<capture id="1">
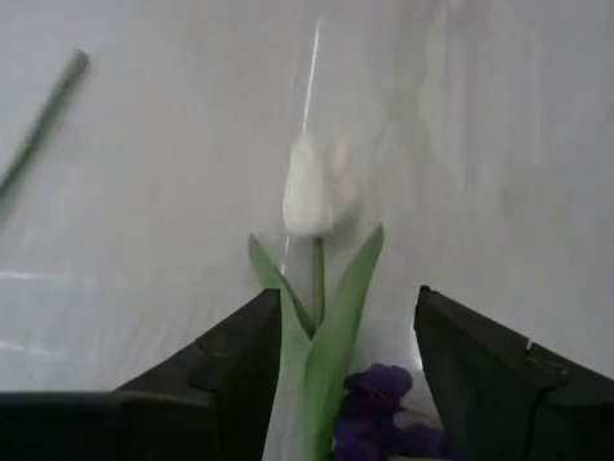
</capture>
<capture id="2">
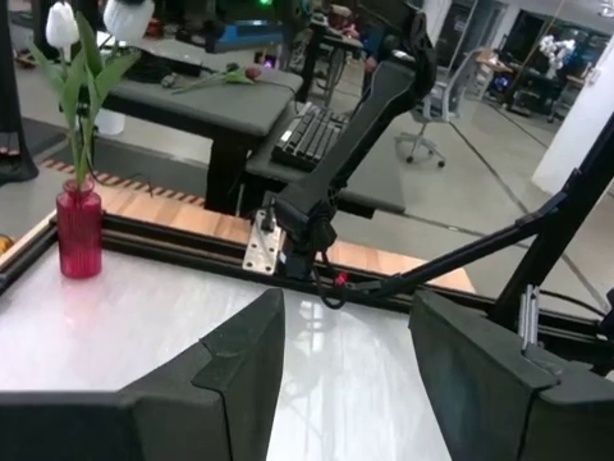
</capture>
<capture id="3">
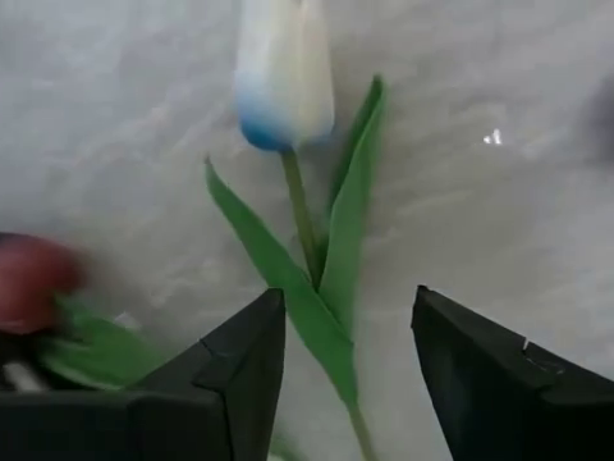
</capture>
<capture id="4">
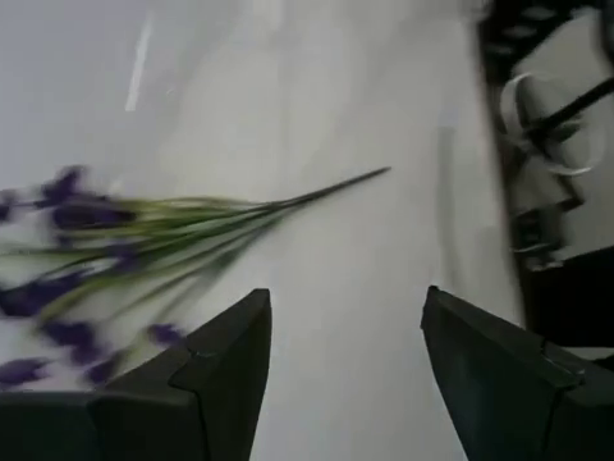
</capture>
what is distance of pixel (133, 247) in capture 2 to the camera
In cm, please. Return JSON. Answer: {"estimate_cm": 63.5}
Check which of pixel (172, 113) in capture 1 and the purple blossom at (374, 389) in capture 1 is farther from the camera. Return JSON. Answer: {"estimate": "pixel (172, 113) in capture 1"}
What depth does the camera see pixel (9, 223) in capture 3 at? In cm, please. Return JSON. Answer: {"estimate_cm": 17.6}
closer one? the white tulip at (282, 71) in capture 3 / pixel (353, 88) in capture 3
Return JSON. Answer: {"estimate": "white tulip at (282, 71) in capture 3"}
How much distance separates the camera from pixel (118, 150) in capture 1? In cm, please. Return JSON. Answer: {"estimate_cm": 20.2}
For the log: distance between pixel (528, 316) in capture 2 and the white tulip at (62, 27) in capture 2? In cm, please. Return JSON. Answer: {"estimate_cm": 73.6}
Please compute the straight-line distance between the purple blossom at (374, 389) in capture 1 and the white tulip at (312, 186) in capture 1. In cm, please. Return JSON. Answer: {"estimate_cm": 9.0}
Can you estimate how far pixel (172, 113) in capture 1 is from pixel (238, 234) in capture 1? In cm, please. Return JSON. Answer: {"estimate_cm": 7.3}
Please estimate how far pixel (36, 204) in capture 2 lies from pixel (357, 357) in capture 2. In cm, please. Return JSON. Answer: {"estimate_cm": 211.0}
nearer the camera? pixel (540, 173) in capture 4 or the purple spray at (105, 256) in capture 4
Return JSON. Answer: {"estimate": "purple spray at (105, 256) in capture 4"}
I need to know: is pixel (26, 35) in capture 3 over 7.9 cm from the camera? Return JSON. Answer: {"estimate": true}
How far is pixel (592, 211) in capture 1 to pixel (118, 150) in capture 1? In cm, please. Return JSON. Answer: {"estimate_cm": 22.3}
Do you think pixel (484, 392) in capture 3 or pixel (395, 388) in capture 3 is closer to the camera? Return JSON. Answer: {"estimate": "pixel (484, 392) in capture 3"}
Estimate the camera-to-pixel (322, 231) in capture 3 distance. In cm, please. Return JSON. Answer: {"estimate_cm": 15.7}
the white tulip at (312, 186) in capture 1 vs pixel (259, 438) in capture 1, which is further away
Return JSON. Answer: {"estimate": "white tulip at (312, 186) in capture 1"}
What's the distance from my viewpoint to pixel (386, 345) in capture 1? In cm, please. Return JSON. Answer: {"estimate_cm": 17.0}
